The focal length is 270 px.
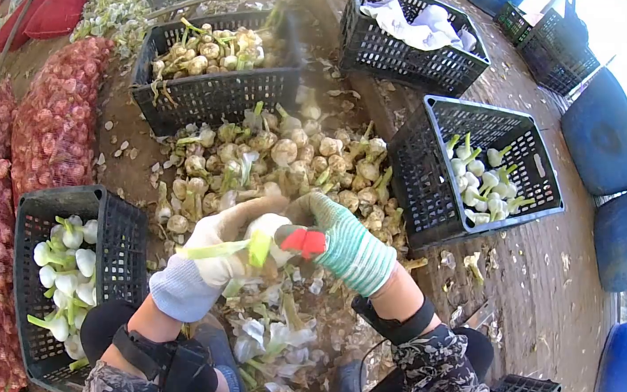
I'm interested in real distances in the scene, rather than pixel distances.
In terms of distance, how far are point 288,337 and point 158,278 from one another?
0.44m

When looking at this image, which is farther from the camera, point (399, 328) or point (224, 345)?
point (224, 345)

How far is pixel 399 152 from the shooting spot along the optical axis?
2.192 ft

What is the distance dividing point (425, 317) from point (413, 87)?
0.78m

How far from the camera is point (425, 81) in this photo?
0.81 m

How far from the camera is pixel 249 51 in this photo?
588 millimetres

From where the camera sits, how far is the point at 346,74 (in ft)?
3.01

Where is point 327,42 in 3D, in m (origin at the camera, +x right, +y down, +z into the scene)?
(0.058, -0.620, 0.984)

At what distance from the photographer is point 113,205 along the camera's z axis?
16.92 inches

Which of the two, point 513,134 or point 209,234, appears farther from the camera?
point 513,134

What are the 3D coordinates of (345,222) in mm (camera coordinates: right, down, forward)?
(31, 25, 263)

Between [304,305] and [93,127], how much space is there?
2.805 feet

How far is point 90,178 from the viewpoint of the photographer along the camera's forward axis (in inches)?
24.37

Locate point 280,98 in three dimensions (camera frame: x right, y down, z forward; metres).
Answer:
(-0.088, -0.265, 0.706)

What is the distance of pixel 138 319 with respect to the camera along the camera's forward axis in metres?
0.21

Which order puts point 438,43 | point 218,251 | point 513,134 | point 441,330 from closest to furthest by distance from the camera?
1. point 218,251
2. point 441,330
3. point 438,43
4. point 513,134

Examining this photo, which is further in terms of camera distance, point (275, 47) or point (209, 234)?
point (275, 47)

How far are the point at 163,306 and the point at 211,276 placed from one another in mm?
61

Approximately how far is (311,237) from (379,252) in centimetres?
6.7

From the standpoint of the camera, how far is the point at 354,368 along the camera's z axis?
0.56 meters

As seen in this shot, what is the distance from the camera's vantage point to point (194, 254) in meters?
0.19

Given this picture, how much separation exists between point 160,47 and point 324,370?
1042 millimetres

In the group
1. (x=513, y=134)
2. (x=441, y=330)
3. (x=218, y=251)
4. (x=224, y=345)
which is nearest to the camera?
(x=218, y=251)
